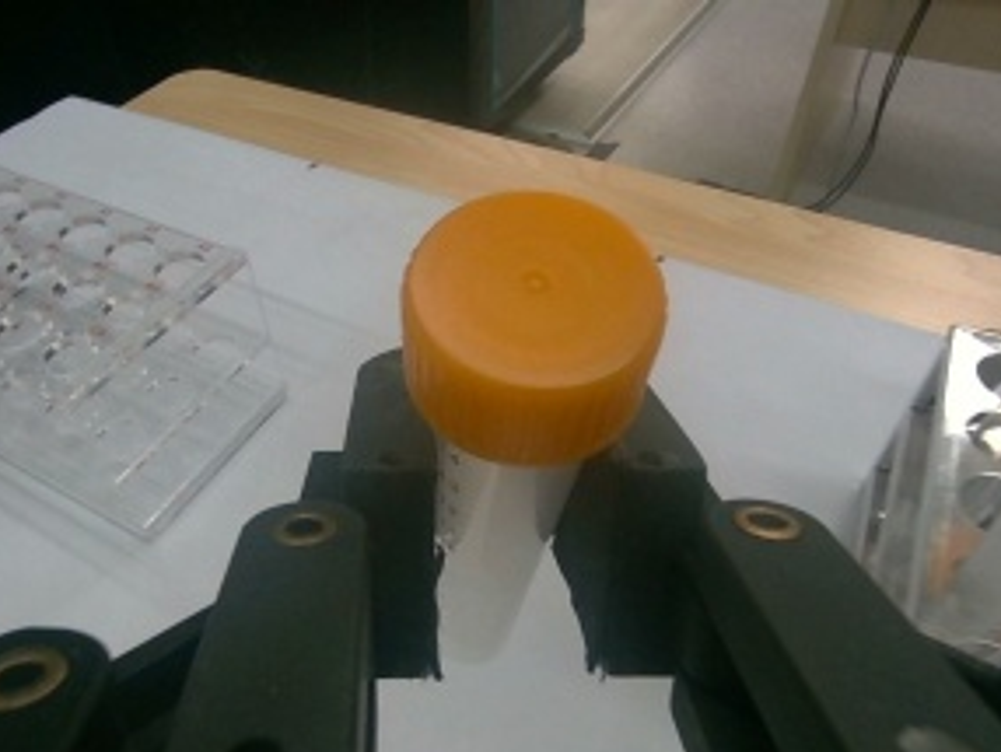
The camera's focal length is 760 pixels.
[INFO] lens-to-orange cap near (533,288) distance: 6.0 cm.
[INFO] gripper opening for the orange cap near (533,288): 2.0 cm.
